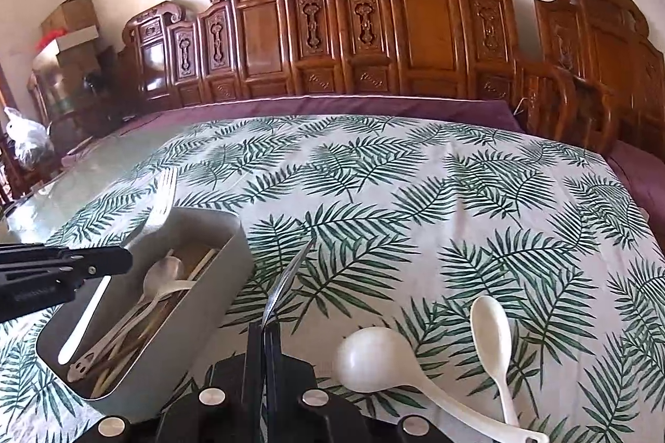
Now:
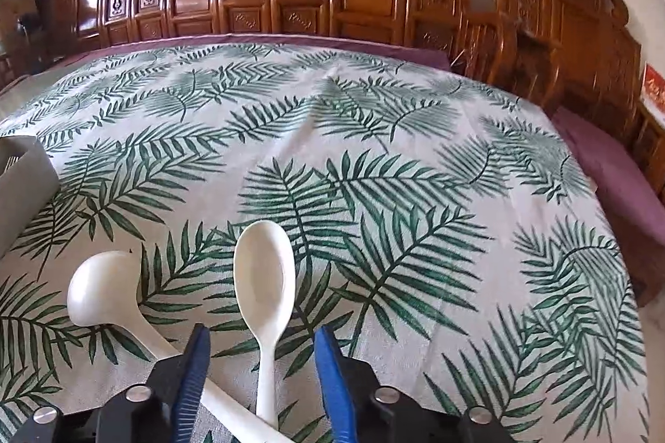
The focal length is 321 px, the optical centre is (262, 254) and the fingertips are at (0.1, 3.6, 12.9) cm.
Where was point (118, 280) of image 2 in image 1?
[400, 350]
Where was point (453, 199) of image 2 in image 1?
[569, 261]
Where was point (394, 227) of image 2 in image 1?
[543, 289]
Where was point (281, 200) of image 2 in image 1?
[472, 276]
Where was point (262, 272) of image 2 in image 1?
[489, 332]
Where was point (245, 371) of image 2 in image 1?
[490, 399]
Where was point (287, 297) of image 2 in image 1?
[505, 347]
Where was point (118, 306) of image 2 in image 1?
[404, 371]
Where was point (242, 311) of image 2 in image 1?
[482, 361]
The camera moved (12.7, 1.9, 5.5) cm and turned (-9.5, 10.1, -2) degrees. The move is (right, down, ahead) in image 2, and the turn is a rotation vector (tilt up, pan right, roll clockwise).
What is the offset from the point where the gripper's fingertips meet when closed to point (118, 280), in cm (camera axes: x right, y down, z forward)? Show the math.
Match in image 1: (400, 350)
Lens distortion: too large to triangulate
Estimated depth ≈ 15.5 cm
Right of the camera ≈ -7.5 cm
Down from the camera ≈ 1.3 cm
Offset = (right, down, depth) - fingertips = (-7.5, 1.3, 15.5) - (0.1, 3.6, 12.9) = (-7.6, -2.3, 2.6) cm
Is that point where the fingertips would close? no
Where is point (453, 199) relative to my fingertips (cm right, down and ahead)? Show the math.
Match in image 1: (569, 261)
Lens distortion: too large to triangulate
Estimated depth ≈ 20.7 cm
Right of the camera ≈ 14.3 cm
Down from the camera ≈ -4.1 cm
Offset = (right, down, depth) - fingertips = (14.3, -4.1, 20.7) - (0.1, 3.6, 12.9) = (14.2, -7.7, 7.8) cm
Is that point where the fingertips would close? no
